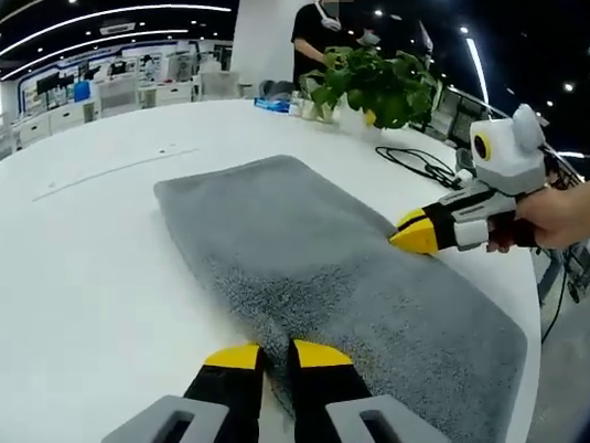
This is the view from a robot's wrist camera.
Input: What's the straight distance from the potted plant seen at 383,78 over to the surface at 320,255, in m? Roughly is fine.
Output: 0.54 metres
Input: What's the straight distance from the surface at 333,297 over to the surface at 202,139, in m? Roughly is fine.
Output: 0.39 metres
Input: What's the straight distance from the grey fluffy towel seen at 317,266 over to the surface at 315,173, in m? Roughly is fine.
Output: 0.14 metres
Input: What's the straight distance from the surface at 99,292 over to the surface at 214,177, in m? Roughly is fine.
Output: 0.15 metres
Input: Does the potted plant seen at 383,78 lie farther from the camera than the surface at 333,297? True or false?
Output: true
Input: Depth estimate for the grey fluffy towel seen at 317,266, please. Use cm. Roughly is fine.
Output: 16 centimetres
